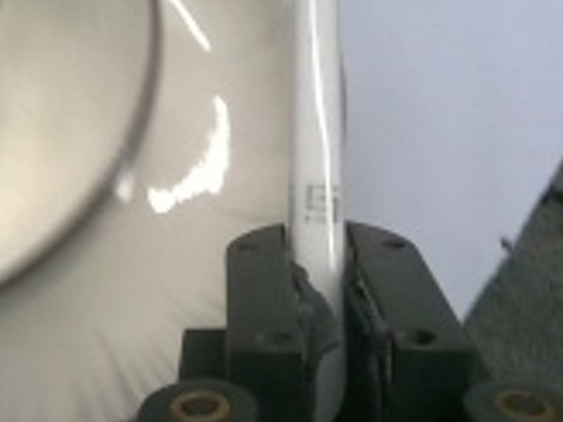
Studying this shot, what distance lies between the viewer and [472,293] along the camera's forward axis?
20.9 cm

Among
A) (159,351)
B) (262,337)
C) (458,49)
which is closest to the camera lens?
(262,337)

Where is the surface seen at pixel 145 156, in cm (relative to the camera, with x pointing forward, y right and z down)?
(19.8, -3.6, -1.4)

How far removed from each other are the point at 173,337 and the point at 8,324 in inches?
1.61

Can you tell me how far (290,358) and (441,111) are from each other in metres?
0.163

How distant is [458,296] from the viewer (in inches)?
8.18

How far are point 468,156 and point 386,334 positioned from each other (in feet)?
0.498

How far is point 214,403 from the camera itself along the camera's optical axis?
0.072 m

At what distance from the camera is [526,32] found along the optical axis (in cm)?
23.9

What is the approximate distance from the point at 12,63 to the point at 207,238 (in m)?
0.067

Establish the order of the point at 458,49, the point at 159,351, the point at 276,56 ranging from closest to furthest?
the point at 159,351
the point at 276,56
the point at 458,49

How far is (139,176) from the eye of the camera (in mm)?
196

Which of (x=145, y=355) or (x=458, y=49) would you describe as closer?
(x=145, y=355)

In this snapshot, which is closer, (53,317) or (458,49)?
(53,317)

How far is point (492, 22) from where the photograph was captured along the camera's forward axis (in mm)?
238

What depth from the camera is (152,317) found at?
7.21 inches

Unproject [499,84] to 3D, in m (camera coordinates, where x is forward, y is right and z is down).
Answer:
(0.232, 0.066, -0.038)

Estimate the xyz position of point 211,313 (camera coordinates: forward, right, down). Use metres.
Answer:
(0.183, -0.018, 0.026)

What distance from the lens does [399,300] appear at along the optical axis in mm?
87

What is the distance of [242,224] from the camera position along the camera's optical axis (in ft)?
0.633

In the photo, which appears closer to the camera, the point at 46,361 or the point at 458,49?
the point at 46,361

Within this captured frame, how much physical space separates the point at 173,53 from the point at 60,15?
0.120 ft
